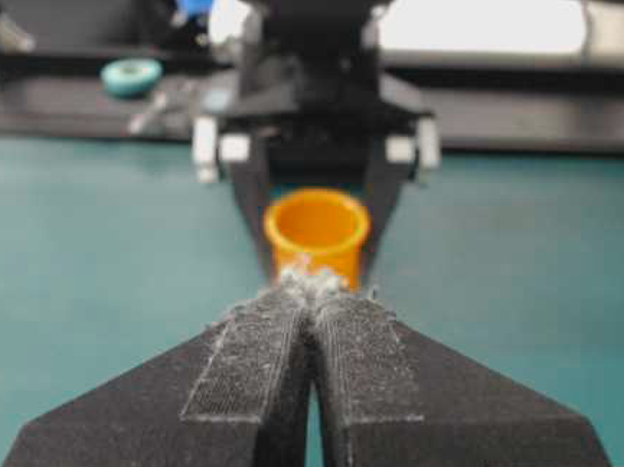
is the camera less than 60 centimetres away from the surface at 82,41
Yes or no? no
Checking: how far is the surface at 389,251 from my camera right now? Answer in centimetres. The surface at 389,251 sits about 56.9 centimetres away.
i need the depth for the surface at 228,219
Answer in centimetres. Somewhere near 59.4 centimetres.
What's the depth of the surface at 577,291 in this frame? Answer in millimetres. The camera is 539 millimetres from the surface at 577,291.
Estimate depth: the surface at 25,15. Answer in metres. Maybe 1.306 metres.
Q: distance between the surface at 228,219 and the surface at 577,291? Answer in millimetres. Just about 217 millimetres.
